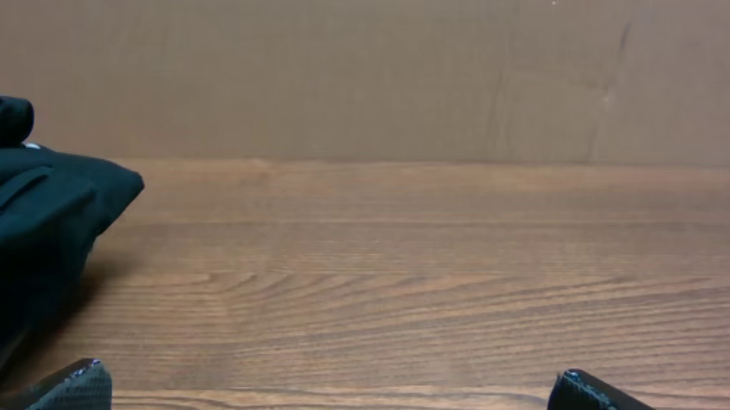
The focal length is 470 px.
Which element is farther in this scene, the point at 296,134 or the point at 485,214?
the point at 296,134

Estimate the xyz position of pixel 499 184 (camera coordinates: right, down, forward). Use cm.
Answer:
(16.4, -2.5, 58.5)

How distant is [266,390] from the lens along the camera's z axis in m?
0.29

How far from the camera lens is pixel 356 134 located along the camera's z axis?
61.5 centimetres

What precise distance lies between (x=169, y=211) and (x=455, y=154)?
1.220 feet

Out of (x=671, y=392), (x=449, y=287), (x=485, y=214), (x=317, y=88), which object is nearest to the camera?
(x=671, y=392)

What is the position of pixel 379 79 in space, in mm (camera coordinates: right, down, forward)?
(17, -155, 585)

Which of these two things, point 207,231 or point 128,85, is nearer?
point 207,231

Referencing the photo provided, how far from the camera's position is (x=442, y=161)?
63.9cm

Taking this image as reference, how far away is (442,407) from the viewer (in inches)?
11.33

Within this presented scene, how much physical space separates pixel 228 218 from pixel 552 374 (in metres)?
0.33

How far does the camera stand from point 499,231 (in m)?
0.48

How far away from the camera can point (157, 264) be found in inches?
15.59

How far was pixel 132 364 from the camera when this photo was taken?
29.7 cm

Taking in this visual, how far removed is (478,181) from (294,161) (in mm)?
235

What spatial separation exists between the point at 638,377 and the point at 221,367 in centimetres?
28.3

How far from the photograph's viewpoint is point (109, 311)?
0.34m

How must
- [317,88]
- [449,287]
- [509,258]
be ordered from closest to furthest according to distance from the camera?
1. [449,287]
2. [509,258]
3. [317,88]

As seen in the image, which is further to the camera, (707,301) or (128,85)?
(128,85)

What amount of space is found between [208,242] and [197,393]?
6.93 inches

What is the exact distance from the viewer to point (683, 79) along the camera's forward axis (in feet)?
2.05

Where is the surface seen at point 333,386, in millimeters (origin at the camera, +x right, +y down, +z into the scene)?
(-21, 117, 296)

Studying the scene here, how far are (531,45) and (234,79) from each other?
364 mm
